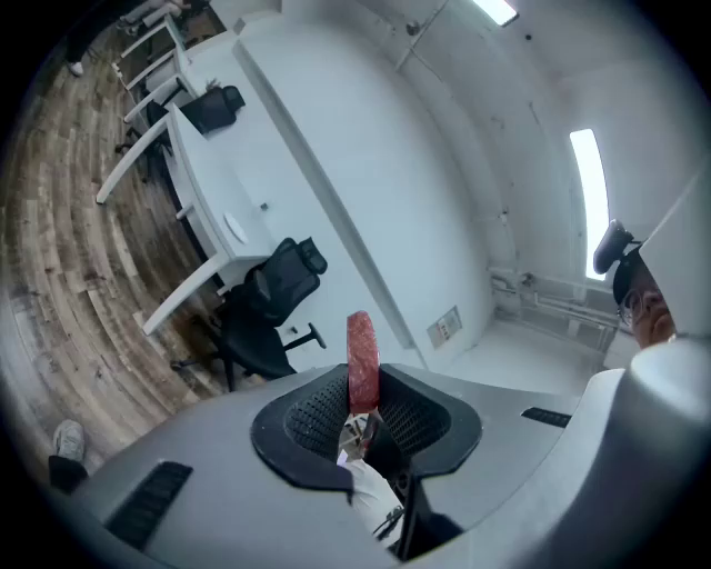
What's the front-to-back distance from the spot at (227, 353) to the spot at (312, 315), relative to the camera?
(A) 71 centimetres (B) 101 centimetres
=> B
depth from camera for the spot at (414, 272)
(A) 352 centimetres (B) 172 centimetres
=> B
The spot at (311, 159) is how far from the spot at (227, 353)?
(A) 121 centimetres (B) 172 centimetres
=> B
